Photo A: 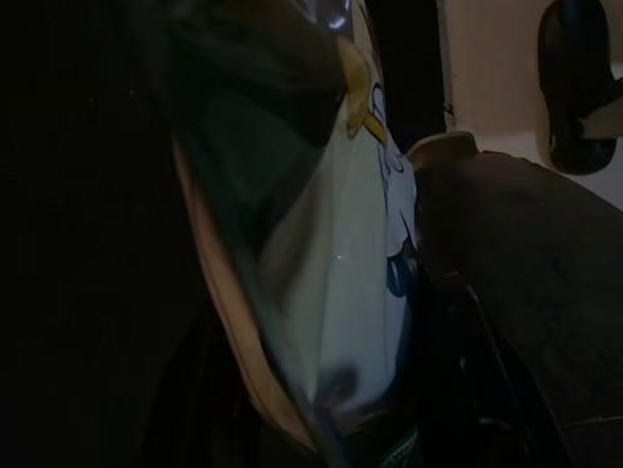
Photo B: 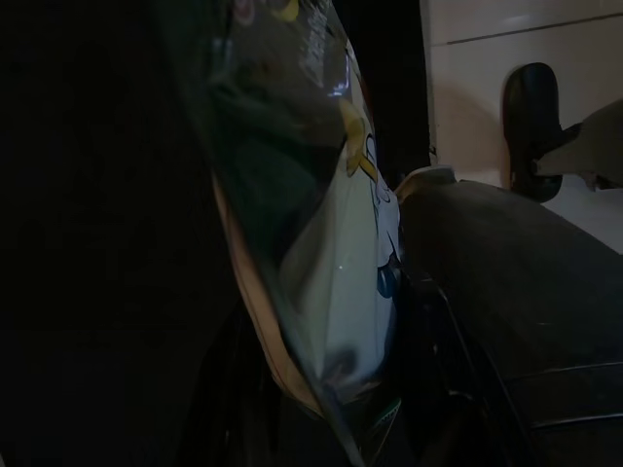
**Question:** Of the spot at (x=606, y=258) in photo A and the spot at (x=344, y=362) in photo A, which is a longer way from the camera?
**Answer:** The spot at (x=606, y=258) in photo A.

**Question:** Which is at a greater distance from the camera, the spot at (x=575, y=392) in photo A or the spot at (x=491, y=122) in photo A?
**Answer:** The spot at (x=491, y=122) in photo A.

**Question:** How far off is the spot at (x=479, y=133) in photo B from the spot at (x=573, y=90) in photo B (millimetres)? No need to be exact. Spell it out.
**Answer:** One hundred thirty-three millimetres.

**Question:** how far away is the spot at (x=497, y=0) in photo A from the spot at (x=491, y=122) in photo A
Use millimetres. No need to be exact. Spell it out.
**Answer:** One hundred twenty-nine millimetres.

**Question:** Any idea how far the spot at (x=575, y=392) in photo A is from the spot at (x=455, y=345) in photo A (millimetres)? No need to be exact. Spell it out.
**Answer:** Forty-one millimetres.

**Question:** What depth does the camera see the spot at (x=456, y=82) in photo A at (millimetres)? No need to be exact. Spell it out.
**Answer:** Five hundred sixty-six millimetres.

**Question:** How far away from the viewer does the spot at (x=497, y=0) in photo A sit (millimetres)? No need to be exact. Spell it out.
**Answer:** Five hundred thirty-five millimetres.

